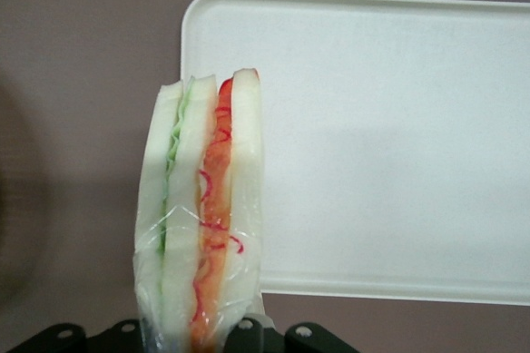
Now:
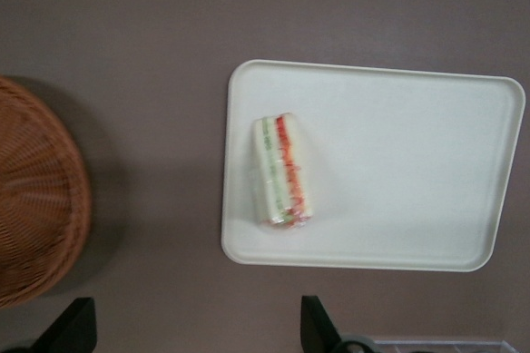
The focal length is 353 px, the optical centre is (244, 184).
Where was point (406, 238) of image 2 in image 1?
[448, 256]
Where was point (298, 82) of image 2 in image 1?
[281, 22]
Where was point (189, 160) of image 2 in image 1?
[127, 140]
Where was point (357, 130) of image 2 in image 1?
[371, 93]
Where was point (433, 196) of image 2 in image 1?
[489, 193]
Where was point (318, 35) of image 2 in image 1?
out of view
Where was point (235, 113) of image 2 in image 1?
[190, 71]
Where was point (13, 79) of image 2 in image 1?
out of view
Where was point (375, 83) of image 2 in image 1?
[398, 22]
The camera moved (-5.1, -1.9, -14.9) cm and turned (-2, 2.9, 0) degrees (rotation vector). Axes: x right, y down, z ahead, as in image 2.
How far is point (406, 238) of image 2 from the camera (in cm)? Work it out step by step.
In image 1: (448, 256)
Lens distortion: small
Without the rotation = (448, 256) rotated by (2, -2.9, 0) degrees = (424, 241)
Disparity in x = 424 - 406 = 18 px
Pixels from centre = 424 - 244 = 180 px
Depth = (focal length · move right - pixels from centre · move ahead) / disparity = (353 · (-5.1) - 180 · (-14.9)) / 18 = (-1800.3 - (-2682)) / 18 = 881.7 / 18 = 49.0 cm
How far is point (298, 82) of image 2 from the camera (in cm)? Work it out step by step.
In image 1: (281, 22)
Lens distortion: small
Without the rotation = (281, 22) rotated by (2, -2.9, 0) degrees = (263, 8)
Disparity in y = 8 - 82 = -74 px
Pixels from centre = 8 - 184 = -176 px
Depth = (focal length · move down - pixels from centre · move ahead) / disparity = (353 · (-1.9) - (-176) · (-14.9)) / (-74) = (-670.7 - 2622.4) / (-74) = -3293.1 / (-74) = 44.5 cm
